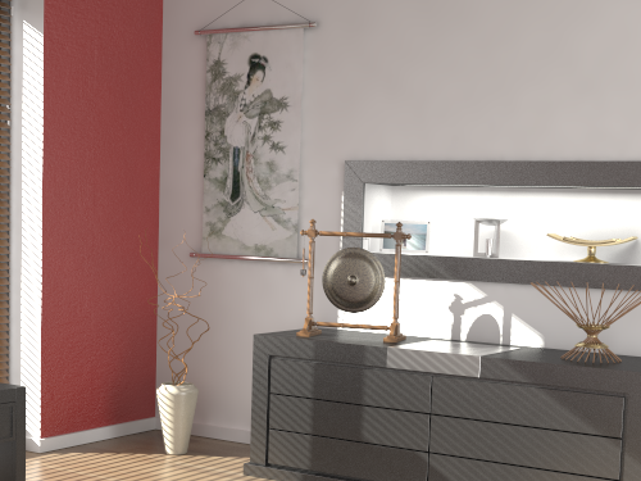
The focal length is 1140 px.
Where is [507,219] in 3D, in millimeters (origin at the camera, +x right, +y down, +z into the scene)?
(811, -88, 4953)

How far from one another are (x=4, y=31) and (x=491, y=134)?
7.20 ft

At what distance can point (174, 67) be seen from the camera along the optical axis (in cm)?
576

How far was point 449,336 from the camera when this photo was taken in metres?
4.94

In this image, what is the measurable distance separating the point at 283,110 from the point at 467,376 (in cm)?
172

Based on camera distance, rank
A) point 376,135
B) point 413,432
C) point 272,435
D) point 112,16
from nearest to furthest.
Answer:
1. point 413,432
2. point 272,435
3. point 376,135
4. point 112,16

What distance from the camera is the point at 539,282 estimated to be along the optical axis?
470 centimetres

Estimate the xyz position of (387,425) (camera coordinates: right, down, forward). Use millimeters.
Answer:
(267, 731, 4460)

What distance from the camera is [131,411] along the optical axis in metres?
5.67

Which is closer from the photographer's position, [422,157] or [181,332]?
[422,157]

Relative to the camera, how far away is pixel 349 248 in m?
4.81

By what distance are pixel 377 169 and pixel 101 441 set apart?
186cm

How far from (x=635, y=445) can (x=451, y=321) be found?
119cm

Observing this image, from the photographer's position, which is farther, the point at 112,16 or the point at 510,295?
the point at 112,16

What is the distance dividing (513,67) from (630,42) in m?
0.49

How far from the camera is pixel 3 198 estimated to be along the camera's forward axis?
16.9 feet

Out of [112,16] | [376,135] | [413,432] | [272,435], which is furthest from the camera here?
[112,16]

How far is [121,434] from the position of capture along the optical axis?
220 inches

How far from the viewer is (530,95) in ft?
15.6

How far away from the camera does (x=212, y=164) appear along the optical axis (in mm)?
5608

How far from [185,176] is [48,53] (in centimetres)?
93

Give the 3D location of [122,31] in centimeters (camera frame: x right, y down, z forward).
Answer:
(-95, -99, 555)

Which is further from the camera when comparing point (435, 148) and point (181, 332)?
point (181, 332)
